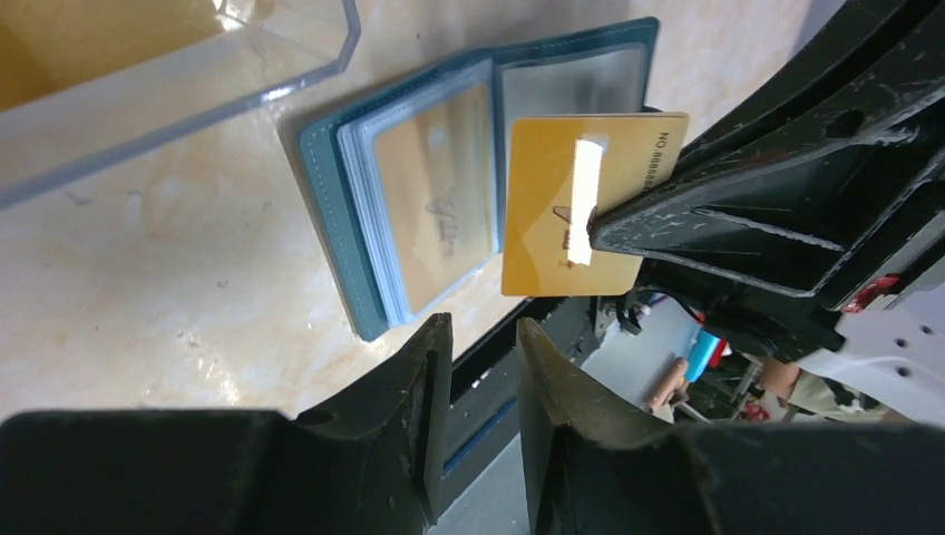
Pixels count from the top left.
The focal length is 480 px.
If the box drawn around the loose card at pixel (541, 190) is expanded until it covers the wallet at pixel (337, 234) too, which vertical edge of the box stays where it was, the left or right one?
right
If the wallet at pixel (337, 234) is handed over to where the loose card at pixel (541, 190) sits, which way does it travel in the image, left or right?
right
